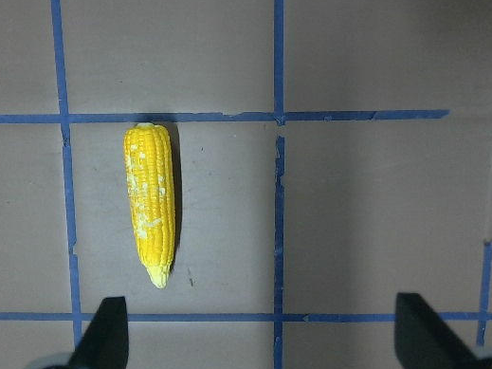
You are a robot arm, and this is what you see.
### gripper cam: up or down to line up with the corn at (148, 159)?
up

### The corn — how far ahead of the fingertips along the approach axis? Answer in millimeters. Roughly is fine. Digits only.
283

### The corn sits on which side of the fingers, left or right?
left

